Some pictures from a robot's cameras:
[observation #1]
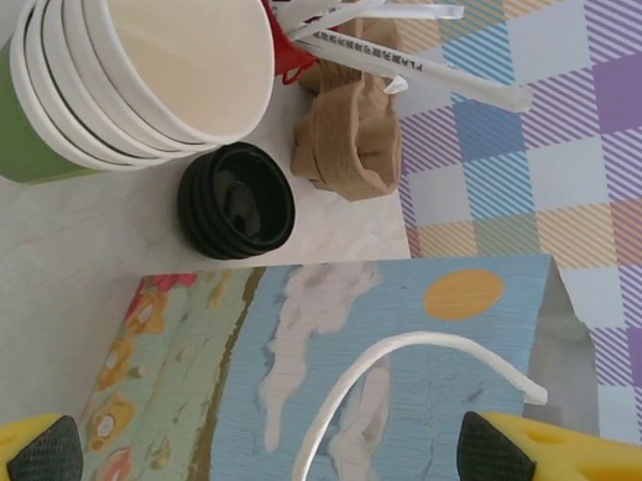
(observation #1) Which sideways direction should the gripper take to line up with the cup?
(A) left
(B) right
(A) left

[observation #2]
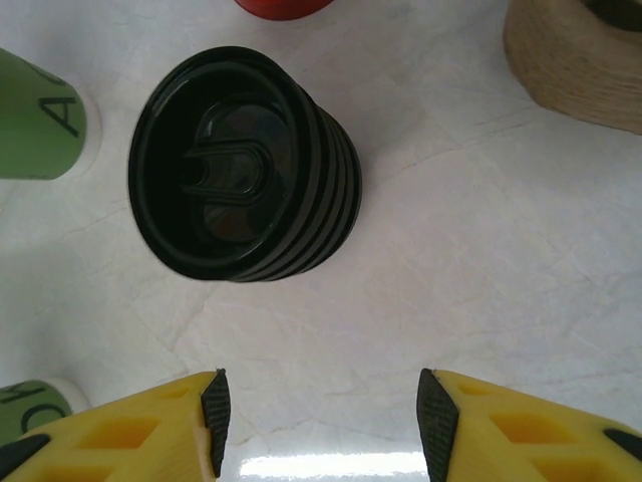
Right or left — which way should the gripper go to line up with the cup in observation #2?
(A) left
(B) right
(A) left

